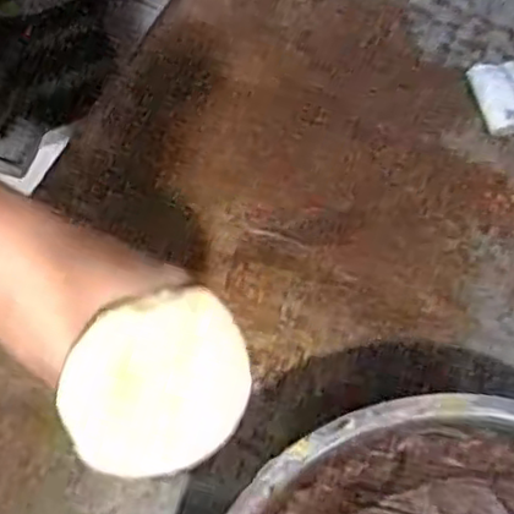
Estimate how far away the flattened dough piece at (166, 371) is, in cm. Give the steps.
Opposite edges: (56, 385), (252, 384)
Actual span ≈ 7.8 cm
Apparent span = √((252 - 56)² + (385 - 384)²) = 196 px
Focal length ≈ 820 px
Distance from the camera = focal length × actual span / apparent span = 820 × 7.8 / 196 = 32.6 cm
